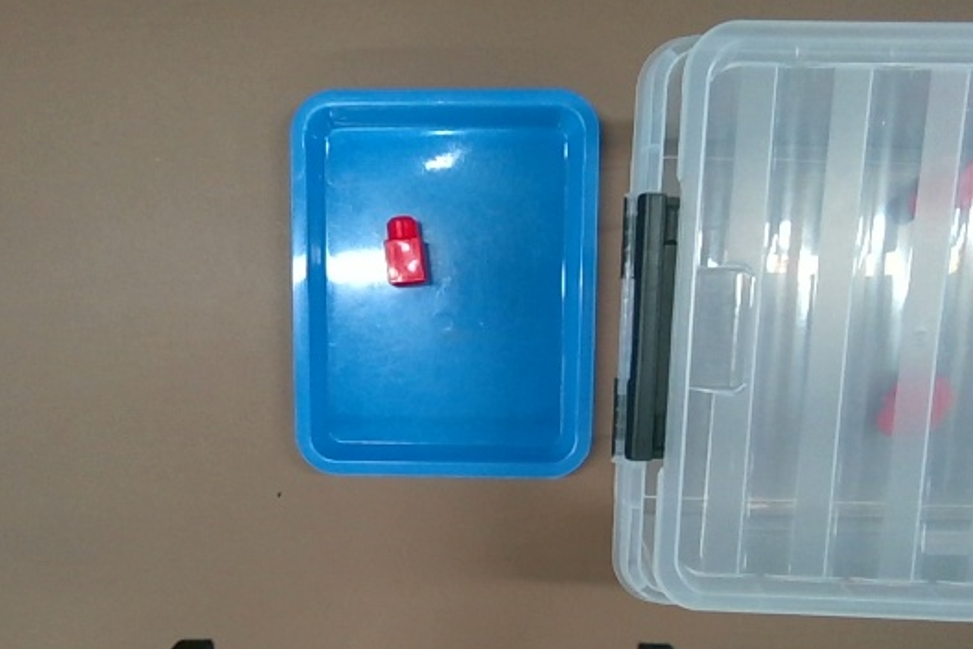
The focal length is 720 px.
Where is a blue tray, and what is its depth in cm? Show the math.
Position in the image: (308, 297)
Edge pixels: (445, 91), (445, 476)
Apparent size = 476 − 91 = 385 px
True size ≈ 33.2 cm
Depth = focal length × true size ÷ apparent size = 720 × 33.2 ÷ 385 = 62.1 cm
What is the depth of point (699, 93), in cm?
40.1
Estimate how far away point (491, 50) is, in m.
0.62
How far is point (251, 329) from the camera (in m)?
0.66
